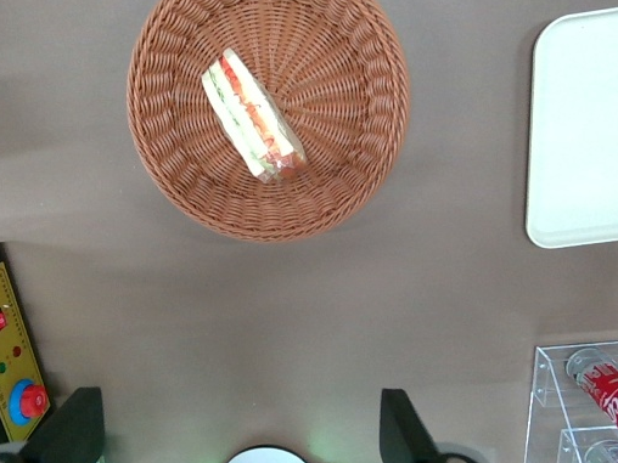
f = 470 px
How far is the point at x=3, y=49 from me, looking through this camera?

Approx. 0.515 metres.

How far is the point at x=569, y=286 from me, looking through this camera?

Approx. 0.635 metres.

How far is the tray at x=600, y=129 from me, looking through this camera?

Approx. 0.564 metres.

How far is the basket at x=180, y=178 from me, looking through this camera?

Approx. 0.536 metres.

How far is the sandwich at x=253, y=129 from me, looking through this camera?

Approx. 0.452 metres.

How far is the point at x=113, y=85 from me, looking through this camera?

Approx. 0.532 metres.

